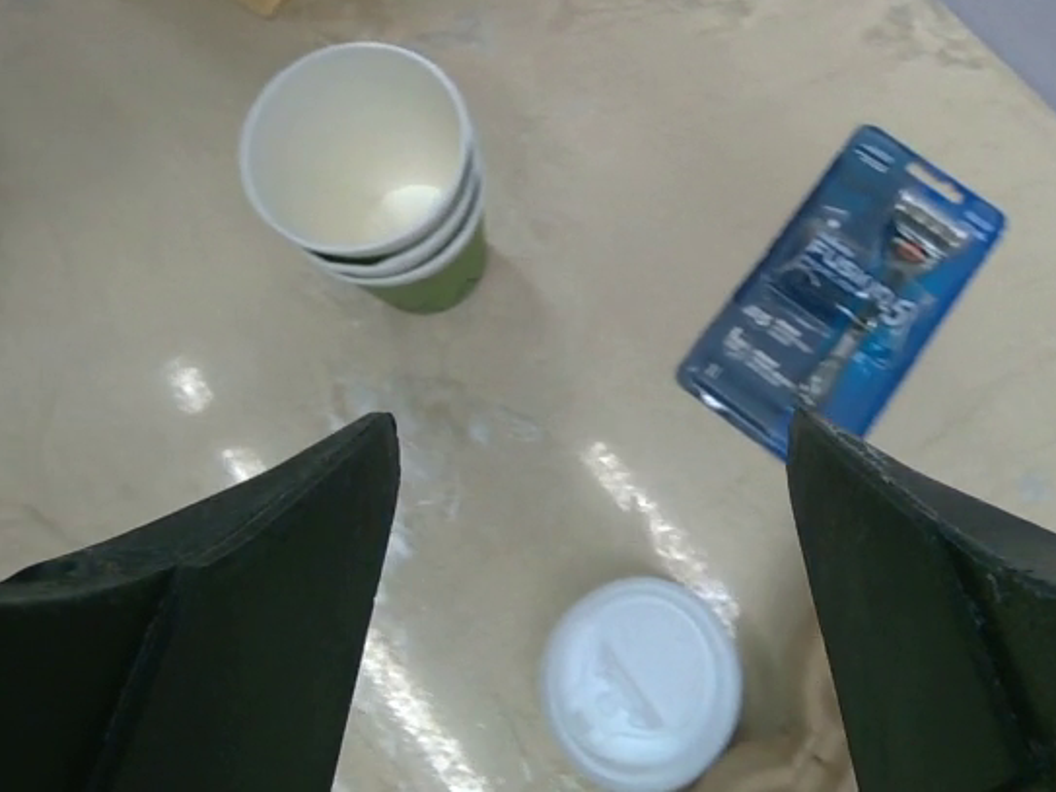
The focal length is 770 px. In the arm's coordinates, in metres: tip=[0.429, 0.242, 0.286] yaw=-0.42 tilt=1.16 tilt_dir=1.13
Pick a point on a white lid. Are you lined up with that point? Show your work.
White lid: pixel (642, 676)
Spot straight below the gripper: (577, 511)
Gap right in the image ≈ 0.031 m
Gap up in the image ≈ -0.078 m
Image right, in the arm's axes = (cos(yaw), sin(yaw)) = (cos(-0.42), sin(-0.42)) = (0.913, -0.408)
Image up, in the arm's axes = (-sin(yaw), cos(yaw)) = (0.408, 0.913)
Move = gap right · image right + gap up · image up = 0.031 · (0.913, -0.408) + (-0.078) · (0.408, 0.913) = (-0.004, -0.084) m
Target = tip + move = (0.429, 0.242) + (-0.004, -0.084) = (0.425, 0.158) m
Distance to move = √((-0.004)² + (-0.084)²) = 0.084 m
Lined up (within 0.02 m)? 0.084 ≥ 0.02, so no
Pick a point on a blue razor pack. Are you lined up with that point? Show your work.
Blue razor pack: pixel (823, 329)
Spot straight below the gripper: (577, 511)
Gap right in the image ≈ 0.136 m
Gap up in the image ≈ 0.098 m
Image right, in the arm's axes = (cos(yaw), sin(yaw)) = (cos(-0.42), sin(-0.42)) = (0.913, -0.408)
Image up, in the arm's axes = (-sin(yaw), cos(yaw)) = (0.408, 0.913)
Move = gap right · image right + gap up · image up = 0.136 · (0.913, -0.408) + 0.098 · (0.408, 0.913) = (0.164, 0.034) m
Target = tip + move = (0.429, 0.242) + (0.164, 0.034) = (0.593, 0.276) m
Distance to move = √(0.164² + 0.034²) = 0.167 m
Lined up (within 0.02 m)? 0.167 ≥ 0.02, so no
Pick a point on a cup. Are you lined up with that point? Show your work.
Cup: pixel (356, 154)
Spot straight below the gripper: (577, 511)
Gap right in the image ≈ -0.107 m
Gap up in the image ≈ 0.161 m
Image right, in the arm's axes = (cos(yaw), sin(yaw)) = (cos(-0.42), sin(-0.42)) = (0.913, -0.408)
Image up, in the arm's axes = (-sin(yaw), cos(yaw)) = (0.408, 0.913)
Move = gap right · image right + gap up · image up = -0.107 · (0.913, -0.408) + 0.161 · (0.408, 0.913) = (-0.032, 0.191) m
Target = tip + move = (0.429, 0.242) + (-0.032, 0.191) = (0.397, 0.433) m
Distance to move = √((-0.032)² + 0.191²) = 0.194 m
Lined up (within 0.02 m)? 0.194 ≥ 0.02, so no
